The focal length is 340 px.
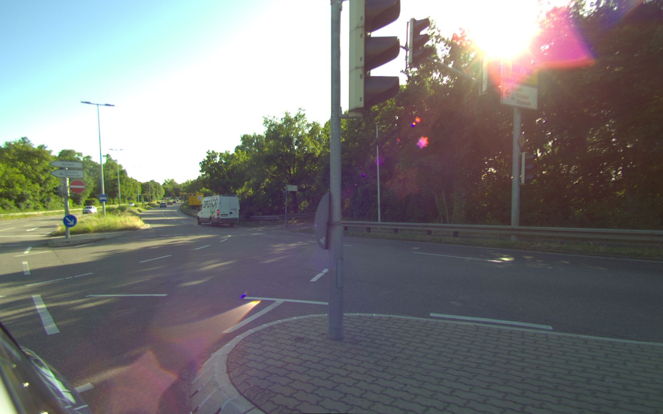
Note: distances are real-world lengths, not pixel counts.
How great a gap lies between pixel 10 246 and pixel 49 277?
10.5 meters

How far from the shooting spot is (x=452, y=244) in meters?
13.9

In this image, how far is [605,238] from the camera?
13.1m

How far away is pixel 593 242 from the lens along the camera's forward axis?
1151 centimetres

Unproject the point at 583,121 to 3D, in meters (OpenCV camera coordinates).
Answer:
(10.65, -3.38, 14.29)

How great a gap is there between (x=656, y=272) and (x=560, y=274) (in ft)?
7.46

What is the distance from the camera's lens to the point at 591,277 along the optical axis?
6.92 meters

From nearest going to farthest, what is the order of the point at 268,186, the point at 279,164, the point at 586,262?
the point at 586,262
the point at 279,164
the point at 268,186

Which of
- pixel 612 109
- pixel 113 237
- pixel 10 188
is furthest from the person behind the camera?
pixel 10 188

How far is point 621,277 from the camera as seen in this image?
6.93 m

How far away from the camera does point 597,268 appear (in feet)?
26.2

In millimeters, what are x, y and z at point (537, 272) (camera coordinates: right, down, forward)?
(4650, 1427, 7591)

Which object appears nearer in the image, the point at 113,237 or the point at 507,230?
the point at 507,230

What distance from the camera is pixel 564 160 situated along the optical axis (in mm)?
17250

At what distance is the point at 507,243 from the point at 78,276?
43.5 ft

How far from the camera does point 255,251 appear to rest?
467 inches

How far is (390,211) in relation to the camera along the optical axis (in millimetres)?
22196

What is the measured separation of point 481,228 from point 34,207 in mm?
80373

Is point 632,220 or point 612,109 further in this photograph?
point 612,109

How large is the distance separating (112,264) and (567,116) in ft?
58.4

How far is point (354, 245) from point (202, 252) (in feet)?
18.6

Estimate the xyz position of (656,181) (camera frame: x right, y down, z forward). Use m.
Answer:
(14.10, -1.02, 14.69)

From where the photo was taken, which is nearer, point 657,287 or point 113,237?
point 657,287
